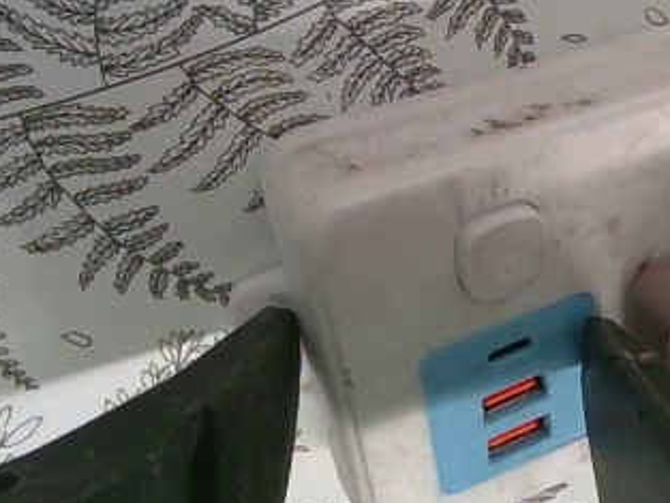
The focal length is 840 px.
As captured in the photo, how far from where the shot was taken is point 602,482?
124 millimetres

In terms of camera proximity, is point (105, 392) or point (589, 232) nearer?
point (589, 232)

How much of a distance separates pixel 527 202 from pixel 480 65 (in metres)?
0.034

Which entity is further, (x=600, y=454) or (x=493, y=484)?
(x=493, y=484)

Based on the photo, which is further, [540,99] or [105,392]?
[105,392]

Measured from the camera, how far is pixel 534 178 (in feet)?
0.413

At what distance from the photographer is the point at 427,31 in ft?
0.468

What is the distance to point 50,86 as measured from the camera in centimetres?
12.9

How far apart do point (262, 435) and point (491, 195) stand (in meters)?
0.048

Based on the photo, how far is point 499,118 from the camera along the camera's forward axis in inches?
5.08

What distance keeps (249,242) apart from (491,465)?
60mm

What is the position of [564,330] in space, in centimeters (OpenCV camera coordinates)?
(4.0, 1.4, 14.2)

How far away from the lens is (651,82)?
13.0 cm

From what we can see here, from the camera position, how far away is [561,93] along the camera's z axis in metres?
0.133

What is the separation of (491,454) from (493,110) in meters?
0.063

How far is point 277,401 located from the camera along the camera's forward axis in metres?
0.133

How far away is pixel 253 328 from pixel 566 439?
0.214 ft

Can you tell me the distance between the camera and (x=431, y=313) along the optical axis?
13.1 centimetres

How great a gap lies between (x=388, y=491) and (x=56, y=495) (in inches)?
3.35

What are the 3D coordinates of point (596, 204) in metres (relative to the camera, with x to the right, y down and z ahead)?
(0.042, -0.008, 0.132)

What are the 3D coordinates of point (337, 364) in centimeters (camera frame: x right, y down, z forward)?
(0.1, 1.8, 13.2)
